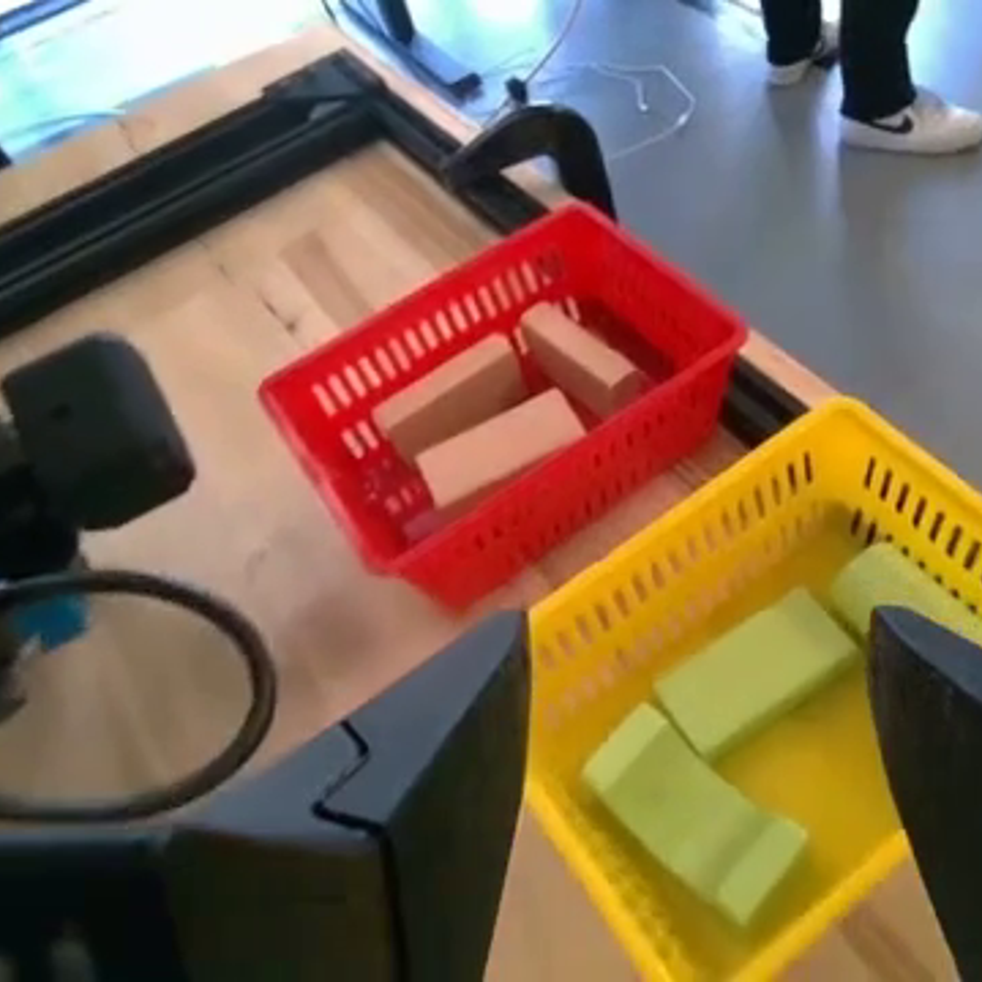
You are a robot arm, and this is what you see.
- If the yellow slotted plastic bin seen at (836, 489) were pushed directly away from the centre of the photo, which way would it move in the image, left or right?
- Right
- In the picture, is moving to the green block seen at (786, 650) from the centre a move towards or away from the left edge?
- Away from
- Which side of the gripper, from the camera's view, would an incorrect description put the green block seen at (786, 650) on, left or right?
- Left
